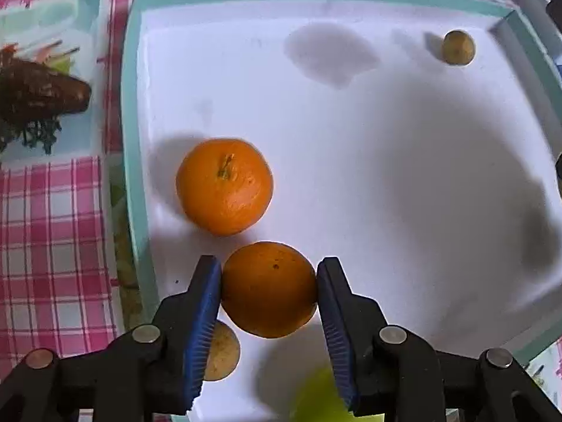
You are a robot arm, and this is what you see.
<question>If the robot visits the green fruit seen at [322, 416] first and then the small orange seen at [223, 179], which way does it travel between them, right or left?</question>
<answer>left</answer>
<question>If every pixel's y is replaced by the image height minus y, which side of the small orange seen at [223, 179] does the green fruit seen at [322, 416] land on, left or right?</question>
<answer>right</answer>
